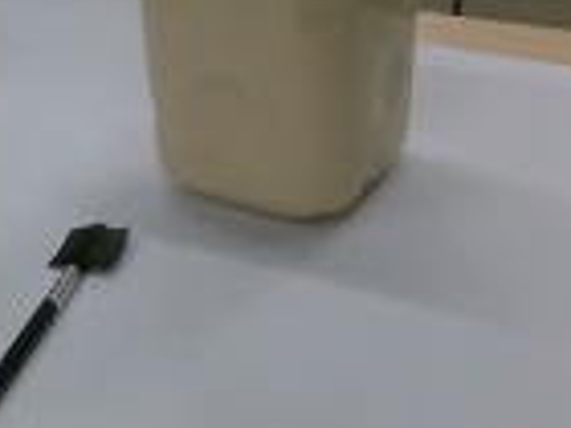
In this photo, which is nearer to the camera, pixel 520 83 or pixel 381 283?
pixel 381 283

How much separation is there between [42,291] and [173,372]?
6.3 cm

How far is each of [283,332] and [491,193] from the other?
0.113 metres

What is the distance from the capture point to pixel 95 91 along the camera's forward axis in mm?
436

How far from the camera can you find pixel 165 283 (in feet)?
0.983

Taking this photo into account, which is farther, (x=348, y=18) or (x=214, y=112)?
(x=214, y=112)

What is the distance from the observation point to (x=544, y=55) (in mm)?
515

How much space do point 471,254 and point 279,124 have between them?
7.9cm

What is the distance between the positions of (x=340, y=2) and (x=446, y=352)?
11.2 cm

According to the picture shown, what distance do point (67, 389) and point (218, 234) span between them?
9.1 centimetres

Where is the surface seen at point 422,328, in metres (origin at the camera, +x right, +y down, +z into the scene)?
(0.040, 0.035, 0.282)

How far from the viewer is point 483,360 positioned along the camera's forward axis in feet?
0.883

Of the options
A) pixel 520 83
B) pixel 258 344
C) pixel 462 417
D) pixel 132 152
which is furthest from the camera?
pixel 520 83

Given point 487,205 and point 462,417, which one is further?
point 487,205

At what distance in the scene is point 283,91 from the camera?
297 millimetres

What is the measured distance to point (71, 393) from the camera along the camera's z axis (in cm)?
25.5

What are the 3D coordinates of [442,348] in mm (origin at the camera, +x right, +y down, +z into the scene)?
(45, 40, 273)

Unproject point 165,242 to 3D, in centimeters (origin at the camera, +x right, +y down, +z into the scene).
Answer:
(-4.5, 1.0, 32.2)

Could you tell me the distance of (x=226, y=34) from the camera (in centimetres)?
29.5

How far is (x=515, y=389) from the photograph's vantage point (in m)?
0.259

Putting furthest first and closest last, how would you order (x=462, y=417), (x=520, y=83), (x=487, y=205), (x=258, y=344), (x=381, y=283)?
(x=520, y=83)
(x=487, y=205)
(x=381, y=283)
(x=258, y=344)
(x=462, y=417)

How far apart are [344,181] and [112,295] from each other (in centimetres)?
9.2

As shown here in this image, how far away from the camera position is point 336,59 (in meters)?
0.294
